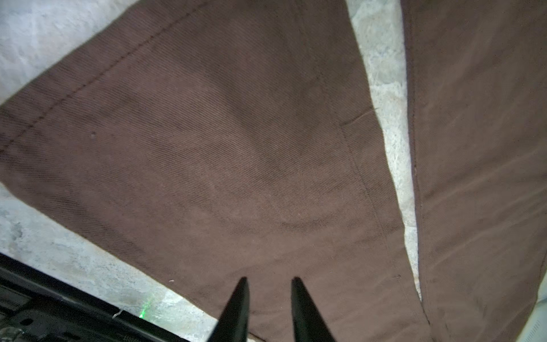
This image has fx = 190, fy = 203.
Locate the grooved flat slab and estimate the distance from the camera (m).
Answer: I can't answer that: there isn't a grooved flat slab in the photo.
